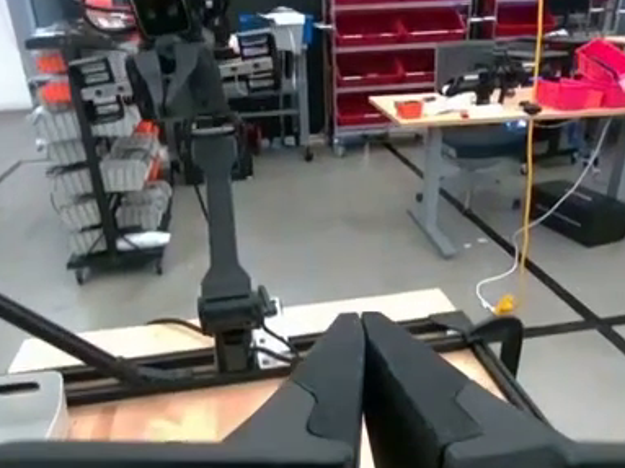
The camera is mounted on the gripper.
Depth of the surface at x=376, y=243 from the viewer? 10 ft
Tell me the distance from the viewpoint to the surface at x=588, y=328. 7 ft
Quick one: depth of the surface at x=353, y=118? 15 ft
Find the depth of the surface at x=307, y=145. 15 ft
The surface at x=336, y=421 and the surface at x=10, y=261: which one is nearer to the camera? The surface at x=336, y=421
